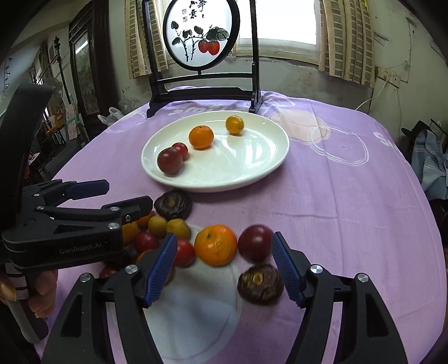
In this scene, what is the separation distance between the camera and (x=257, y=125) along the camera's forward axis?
1.101 feet

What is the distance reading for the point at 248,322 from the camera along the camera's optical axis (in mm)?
123

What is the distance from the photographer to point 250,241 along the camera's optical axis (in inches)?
6.03

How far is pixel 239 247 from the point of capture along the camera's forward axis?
6.34 inches

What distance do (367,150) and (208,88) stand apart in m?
0.465

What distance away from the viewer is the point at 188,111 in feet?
1.506

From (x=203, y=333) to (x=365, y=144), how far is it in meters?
0.453

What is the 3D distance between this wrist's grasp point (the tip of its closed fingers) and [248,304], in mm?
75

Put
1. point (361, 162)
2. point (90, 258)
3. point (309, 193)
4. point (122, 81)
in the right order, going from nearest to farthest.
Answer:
point (90, 258)
point (309, 193)
point (361, 162)
point (122, 81)

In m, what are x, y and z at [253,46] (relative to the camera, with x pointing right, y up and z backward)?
(0.073, 0.368, -0.321)

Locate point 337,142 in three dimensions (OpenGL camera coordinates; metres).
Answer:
(0.240, 0.103, -0.301)

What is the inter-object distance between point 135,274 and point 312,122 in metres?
0.434

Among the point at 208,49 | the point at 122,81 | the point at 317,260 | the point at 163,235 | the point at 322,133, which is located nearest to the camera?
the point at 317,260

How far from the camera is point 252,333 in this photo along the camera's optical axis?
0.115 m

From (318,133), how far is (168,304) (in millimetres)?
401

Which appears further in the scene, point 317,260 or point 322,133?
point 322,133

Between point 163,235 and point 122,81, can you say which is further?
point 122,81

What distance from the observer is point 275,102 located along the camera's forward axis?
0.463 m

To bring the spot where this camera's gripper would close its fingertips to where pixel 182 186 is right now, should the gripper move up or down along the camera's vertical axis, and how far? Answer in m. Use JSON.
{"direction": "up", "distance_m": 0.041}

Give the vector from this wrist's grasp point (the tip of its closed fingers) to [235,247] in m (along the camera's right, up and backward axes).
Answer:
(0.010, -0.018, -0.031)

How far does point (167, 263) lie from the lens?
96 millimetres

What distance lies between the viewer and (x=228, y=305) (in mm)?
137

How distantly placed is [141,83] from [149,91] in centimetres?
13.7

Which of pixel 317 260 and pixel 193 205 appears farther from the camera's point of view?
pixel 193 205

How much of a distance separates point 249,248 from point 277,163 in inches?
4.74

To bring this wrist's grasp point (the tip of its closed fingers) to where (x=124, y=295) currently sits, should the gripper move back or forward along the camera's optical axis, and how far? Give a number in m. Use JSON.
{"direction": "back", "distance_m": 0.075}

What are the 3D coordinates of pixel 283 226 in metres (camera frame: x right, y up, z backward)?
(0.069, -0.042, -0.194)
